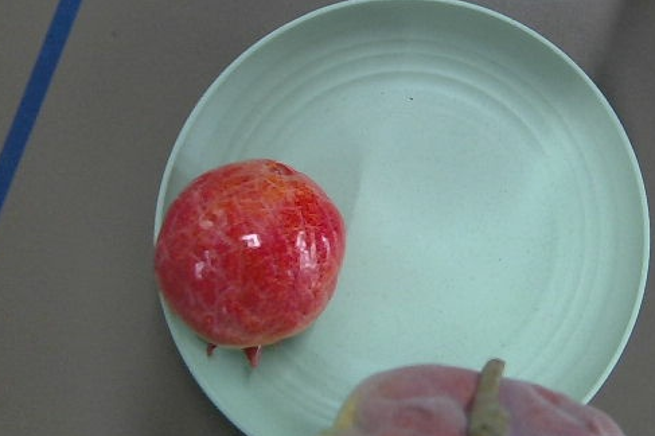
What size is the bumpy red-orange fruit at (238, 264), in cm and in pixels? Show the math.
Actual size ~ 7.5 cm
Edge pixels: (184, 319), (318, 185)
Apparent size = sqrt((318 - 184)**2 + (319 - 185)**2) = 190 px
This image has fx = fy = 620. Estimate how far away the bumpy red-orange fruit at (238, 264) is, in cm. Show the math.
Depth = focal length * actual size / apparent size = 620 * 7.5 / 190 = 24.5 cm
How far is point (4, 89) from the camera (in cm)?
30.4
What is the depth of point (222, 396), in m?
0.291
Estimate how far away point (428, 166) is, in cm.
31.4
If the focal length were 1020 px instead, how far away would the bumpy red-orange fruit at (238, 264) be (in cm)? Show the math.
Depth = focal length * actual size / apparent size = 1020 * 7.5 / 190 = 40.3 cm
